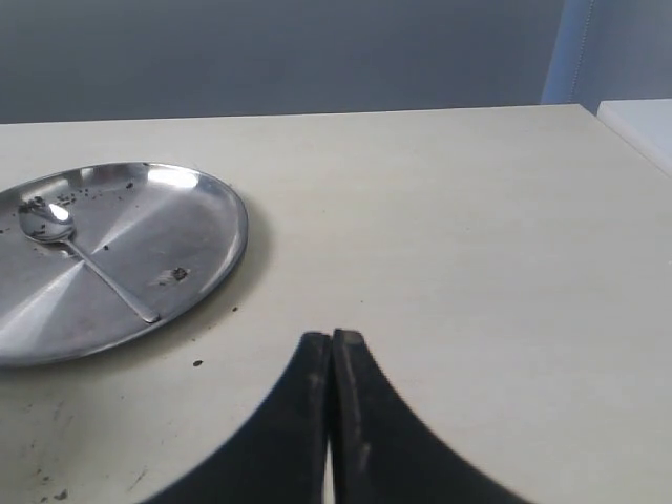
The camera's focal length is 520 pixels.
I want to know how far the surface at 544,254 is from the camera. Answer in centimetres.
Estimated at 42.9 cm.
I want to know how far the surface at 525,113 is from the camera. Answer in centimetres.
Estimated at 66.7 cm.
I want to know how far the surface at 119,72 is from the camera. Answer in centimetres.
Estimated at 80.4 cm.
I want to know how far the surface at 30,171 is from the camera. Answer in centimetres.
Estimated at 56.3 cm.
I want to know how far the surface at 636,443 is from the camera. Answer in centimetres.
Estimated at 28.9 cm.
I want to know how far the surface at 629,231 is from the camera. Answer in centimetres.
Estimated at 45.5 cm.
